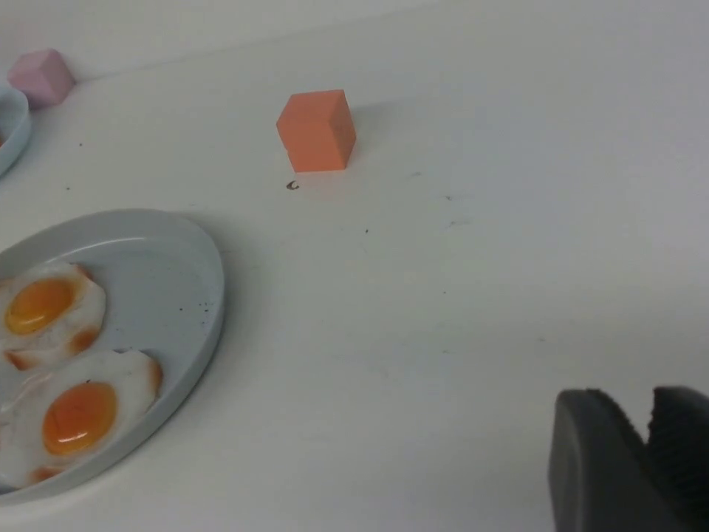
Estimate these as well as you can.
Along the camera's viewing axis, the spot at (707, 301) is 28.5 cm out.
Of the spot at (515, 362) and the spot at (453, 201), the more distant from the viewpoint is the spot at (453, 201).
Measured from the camera, the farther of the spot at (603, 84) and the spot at (419, 364) is the spot at (603, 84).
Measured from the camera, the farther of the spot at (528, 103) and the spot at (477, 411) is the spot at (528, 103).
The direct distance between the spot at (419, 364) and the spot at (707, 301) works out to 12.5 cm.
